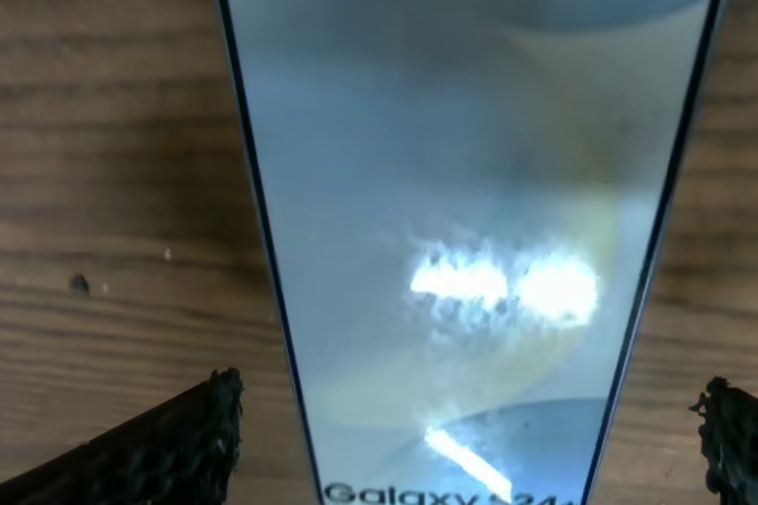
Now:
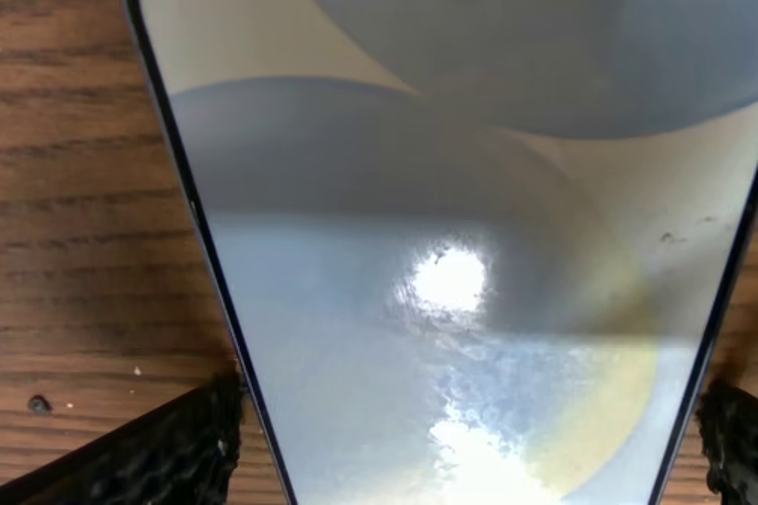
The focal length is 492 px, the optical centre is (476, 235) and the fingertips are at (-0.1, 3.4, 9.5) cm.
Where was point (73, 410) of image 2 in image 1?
[107, 293]
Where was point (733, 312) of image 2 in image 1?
[684, 214]
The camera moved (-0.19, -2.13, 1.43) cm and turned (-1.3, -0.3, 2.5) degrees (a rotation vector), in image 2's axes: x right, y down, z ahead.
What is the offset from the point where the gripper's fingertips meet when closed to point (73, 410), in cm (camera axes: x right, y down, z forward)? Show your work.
Match in image 1: (107, 293)
Lens distortion: small
Without the rotation = (107, 293) rotated by (1.3, 0.3, -2.5) degrees = (115, 297)
Disparity in y = 297 - 410 = -113 px
Pixels from centre = 297 - 235 = 62 px
Depth = (focal length × move down - pixels from centre × move ahead) / disparity = (492 × (-2.13) - 62 × 1.43) / (-113) = (-1047.96 - 88.66) / (-113) = -1136.62 / (-113) = 10.1 cm
Right of the camera ≈ -8.4 cm
Down from the camera ≈ 3.7 cm
From the fingertips = (right, down, depth) - fingertips = (-8.4, 3.7, 10.1) - (-0.1, 3.4, 9.5) = (-8.3, 0.3, 0.6) cm
If I closed now, would that point be between the fingertips? no
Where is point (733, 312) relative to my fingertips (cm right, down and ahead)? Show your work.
Match in image 1: (684, 214)
Lens distortion: small
Without the rotation = (684, 214) rotated by (1.3, 0.3, -2.5) degrees = (686, 194)
Disparity in y = 194 - 312 = -118 px
Pixels from centre = 194 - 235 = -41 px
Depth = (focal length × move down - pixels from centre × move ahead) / disparity = (492 × (-2.13) - (-41) × 1.43) / (-118) = (-1047.96 - (-58.63)) / (-118) = -989.33 / (-118) = 8.4 cm
Right of the camera = (x - centre x) × depth / focal length = (733 - 476) × 8.4 / 492 = 4.4 cm
Down from the camera = (y - centre y) × depth / focal length = (312 - 235) × 8.4 / 492 = 1.3 cm
From the fingertips = (right, down, depth) - fingertips = (4.4, 1.3, 8.4) - (-0.1, 3.4, 9.5) = (4.5, -2.1, -1.1) cm
If I closed now, would that point be between the fingertips? no
